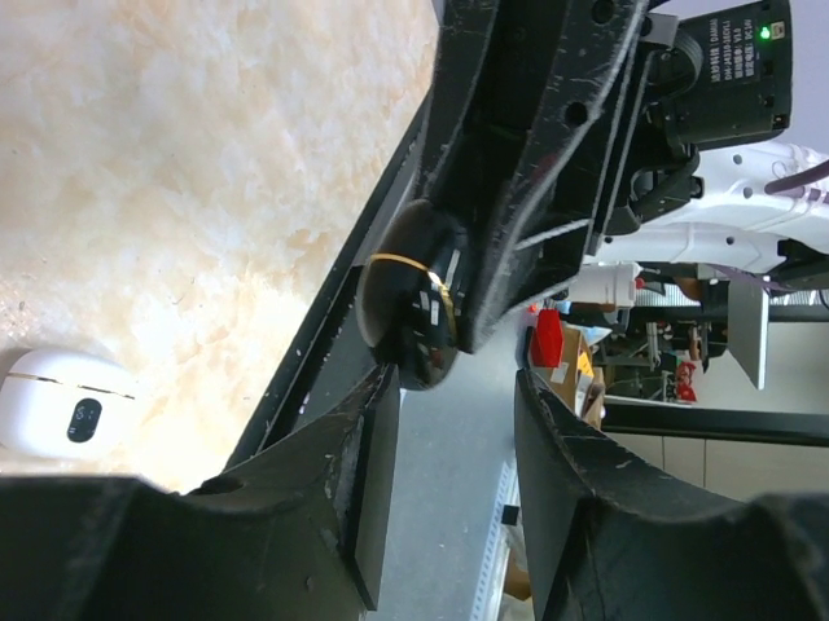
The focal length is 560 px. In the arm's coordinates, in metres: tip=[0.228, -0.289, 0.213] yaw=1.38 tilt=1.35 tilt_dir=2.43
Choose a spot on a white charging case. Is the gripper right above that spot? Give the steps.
White charging case: pixel (66, 413)
Spot straight below the gripper: (42, 382)
Gap right in the picture ≈ 0.011 m
Gap up in the picture ≈ -0.012 m
Picture right, in the arm's axes = (cos(yaw), sin(yaw)) = (cos(1.38), sin(1.38)) = (0.190, 0.982)
Picture up, in the arm's axes = (-sin(yaw), cos(yaw)) = (-0.982, 0.190)
Move = gap right · picture right + gap up · picture up = 0.011 · (0.190, 0.982) + (-0.012) · (-0.982, 0.190) = (0.014, 0.009) m
Goal = tip + move = (0.228, -0.289) + (0.014, 0.009) = (0.242, -0.280) m
Distance to move = √(0.014² + 0.009²) = 0.017 m
Lined up (within 0.02 m)? 0.017 < 0.02, so yes
